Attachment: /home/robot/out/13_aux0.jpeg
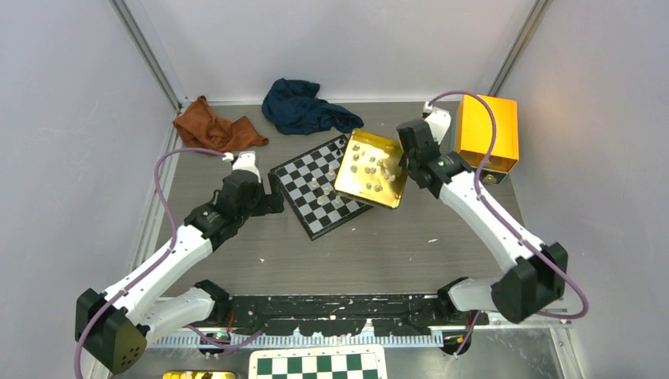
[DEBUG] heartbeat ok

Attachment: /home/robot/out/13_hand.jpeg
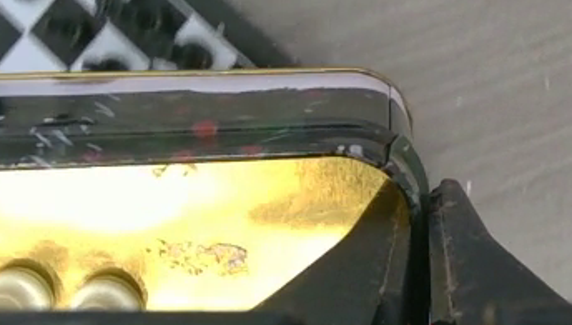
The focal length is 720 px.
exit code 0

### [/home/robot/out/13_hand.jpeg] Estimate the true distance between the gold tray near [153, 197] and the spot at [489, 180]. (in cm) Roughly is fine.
21 centimeters

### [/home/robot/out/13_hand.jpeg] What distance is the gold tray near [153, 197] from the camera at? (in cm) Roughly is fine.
17 centimeters

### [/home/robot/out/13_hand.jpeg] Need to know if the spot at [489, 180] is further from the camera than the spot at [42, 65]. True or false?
false

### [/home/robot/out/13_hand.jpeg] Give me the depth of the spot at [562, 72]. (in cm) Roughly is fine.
33 centimeters

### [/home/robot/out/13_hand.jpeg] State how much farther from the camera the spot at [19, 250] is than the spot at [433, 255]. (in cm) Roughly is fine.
9 centimeters

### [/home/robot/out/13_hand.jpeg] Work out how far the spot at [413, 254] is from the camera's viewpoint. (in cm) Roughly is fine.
10 centimeters

